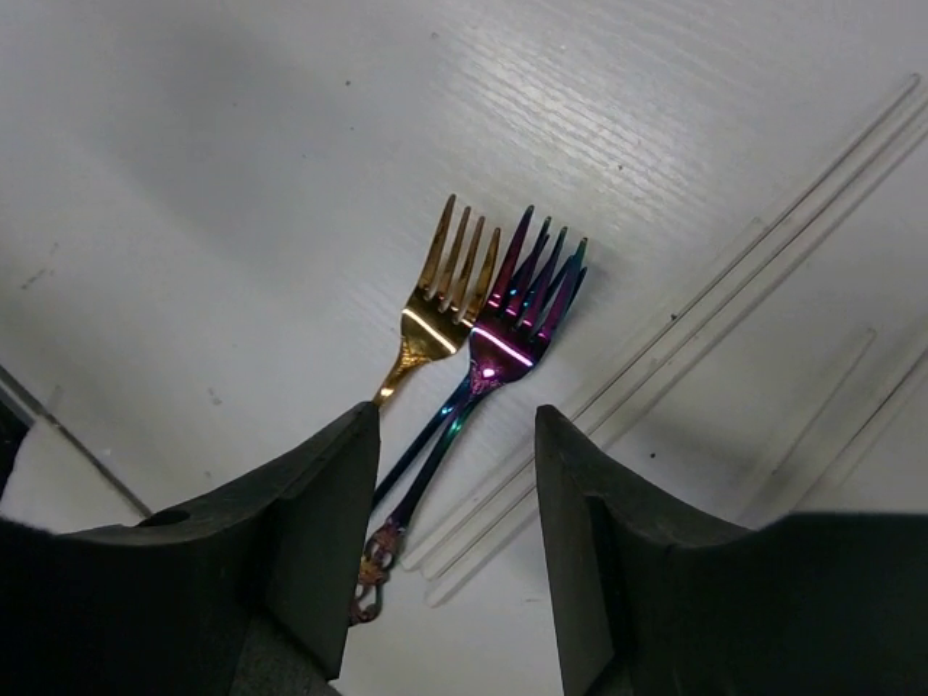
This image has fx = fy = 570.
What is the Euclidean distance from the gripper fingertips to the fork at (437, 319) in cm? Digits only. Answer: 6.5
